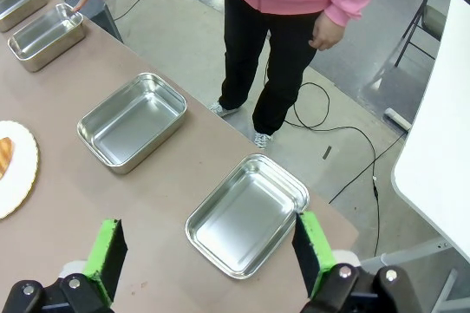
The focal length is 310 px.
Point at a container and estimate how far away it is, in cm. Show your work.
Location: (245, 218)
Edge pixels: (208, 258), (288, 173)
Span in the image = sqrt((288 - 208)**2 + (258 - 173)**2) = 117 px
Actual span ~ 18.0 cm
Distance = focal length * actual span / span in the image = 310 * 18.0 / 117 = 47.7 cm
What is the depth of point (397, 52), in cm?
183.5
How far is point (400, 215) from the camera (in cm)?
129.6
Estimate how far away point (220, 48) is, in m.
1.882
